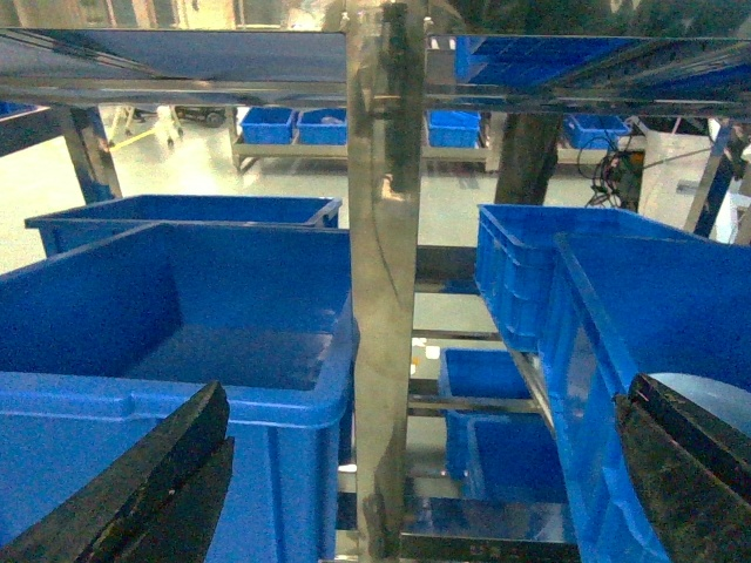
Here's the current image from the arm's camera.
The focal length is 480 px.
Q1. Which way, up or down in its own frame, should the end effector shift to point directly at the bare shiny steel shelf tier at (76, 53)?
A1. up

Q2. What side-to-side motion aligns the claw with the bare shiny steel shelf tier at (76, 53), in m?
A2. left: 0.224 m

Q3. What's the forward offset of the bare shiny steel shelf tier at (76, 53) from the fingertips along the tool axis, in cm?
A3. around 29.7 cm

